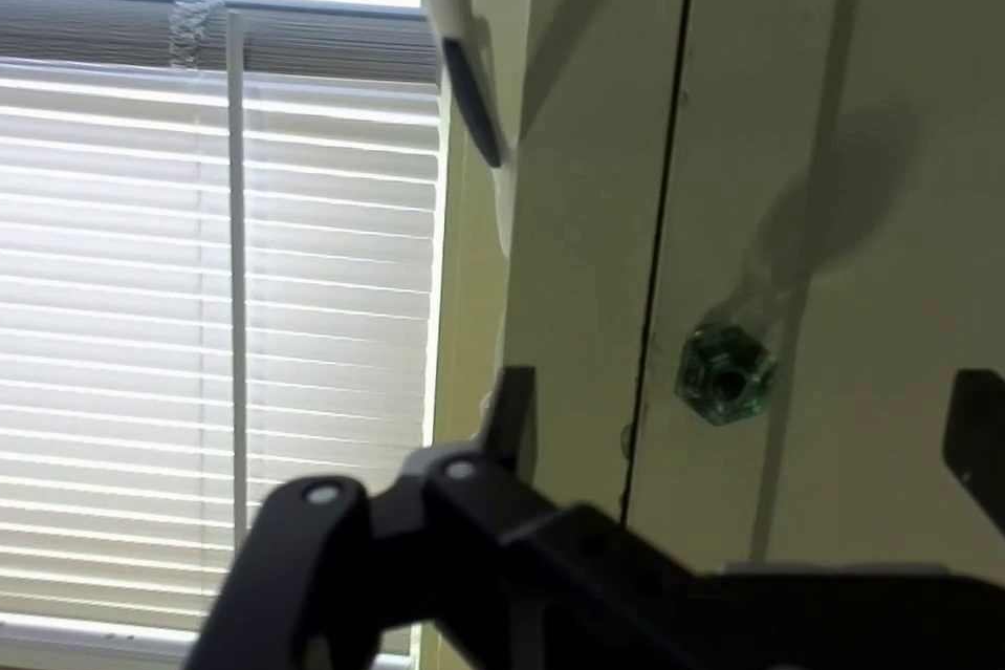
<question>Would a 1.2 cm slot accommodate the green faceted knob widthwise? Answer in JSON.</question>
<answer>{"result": false}</answer>
